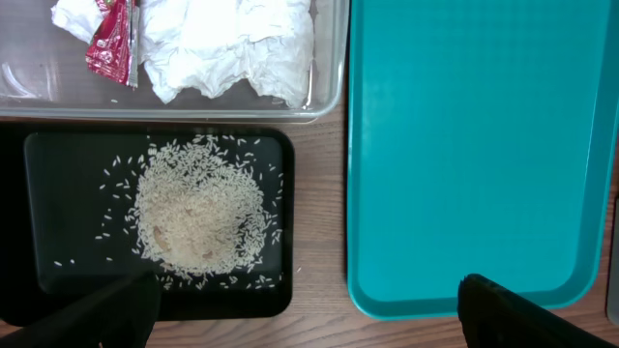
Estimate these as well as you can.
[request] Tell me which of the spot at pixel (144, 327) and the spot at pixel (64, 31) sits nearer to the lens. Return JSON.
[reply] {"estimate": "spot at pixel (144, 327)"}
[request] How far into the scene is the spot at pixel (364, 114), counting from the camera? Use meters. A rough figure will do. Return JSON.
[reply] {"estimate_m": 0.33}
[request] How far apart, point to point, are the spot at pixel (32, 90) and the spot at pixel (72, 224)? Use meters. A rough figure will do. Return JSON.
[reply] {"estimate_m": 0.13}
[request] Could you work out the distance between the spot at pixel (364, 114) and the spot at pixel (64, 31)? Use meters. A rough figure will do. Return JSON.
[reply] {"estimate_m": 0.30}
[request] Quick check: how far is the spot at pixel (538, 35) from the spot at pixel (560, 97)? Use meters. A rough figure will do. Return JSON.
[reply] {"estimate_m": 0.07}
